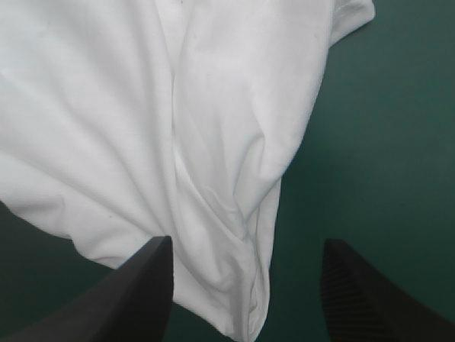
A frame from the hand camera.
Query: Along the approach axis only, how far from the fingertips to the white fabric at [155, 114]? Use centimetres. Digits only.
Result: 12.3
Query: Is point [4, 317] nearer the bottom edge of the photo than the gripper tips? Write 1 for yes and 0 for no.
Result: 1
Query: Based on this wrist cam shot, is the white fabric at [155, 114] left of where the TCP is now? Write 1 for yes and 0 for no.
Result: 1
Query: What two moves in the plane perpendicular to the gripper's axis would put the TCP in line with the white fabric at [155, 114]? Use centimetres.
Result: 5.6 to the left; 2.1 up
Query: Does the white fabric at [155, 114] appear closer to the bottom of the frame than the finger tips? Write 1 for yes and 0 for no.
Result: 0
